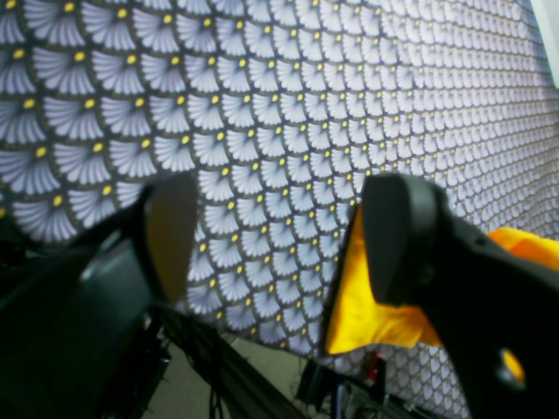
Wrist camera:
Question: In this image, which is closer: the spot at (339,202) or the spot at (114,157)? Reply in plain English.
Answer: Of the spot at (339,202) and the spot at (114,157), the lower depth value goes to the spot at (114,157).

Question: What's nearer the camera in this picture, the spot at (271,120) or the spot at (550,121)? Reply in plain English.
Answer: Of the spot at (271,120) and the spot at (550,121), the shallower in depth is the spot at (271,120).

Question: Estimate the true distance between the spot at (191,77) and the spot at (339,202). (in mm) Reply in plain English.
Answer: The spot at (191,77) and the spot at (339,202) sit about 182 mm from each other.

Question: Looking at this photo, what's the depth of the spot at (191,77) in mm? Reply in plain English.
Answer: The camera sees the spot at (191,77) at a depth of 227 mm.

Question: The spot at (363,139) or the spot at (308,139), farther from camera? Reply in plain English.
Answer: Between the spot at (363,139) and the spot at (308,139), the more distant from the lens is the spot at (363,139).

Question: Report the point-to-point distance between the spot at (363,139) and the spot at (114,157). (in mm) Reply in plain English.
Answer: The real-world distance between the spot at (363,139) and the spot at (114,157) is approximately 245 mm.

